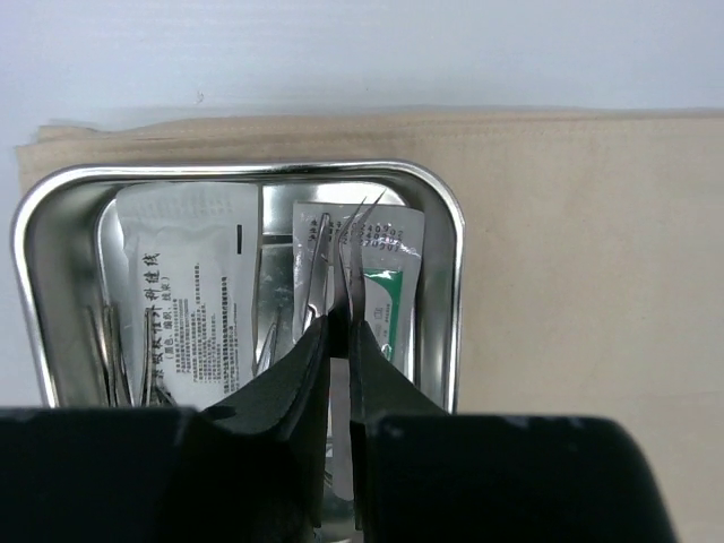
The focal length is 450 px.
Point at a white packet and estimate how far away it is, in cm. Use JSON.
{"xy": [189, 232], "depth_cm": 18.8}
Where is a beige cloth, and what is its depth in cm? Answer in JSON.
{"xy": [594, 209], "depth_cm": 21.6}
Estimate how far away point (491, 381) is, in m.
0.230
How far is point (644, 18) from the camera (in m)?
0.202
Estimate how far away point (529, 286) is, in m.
0.221
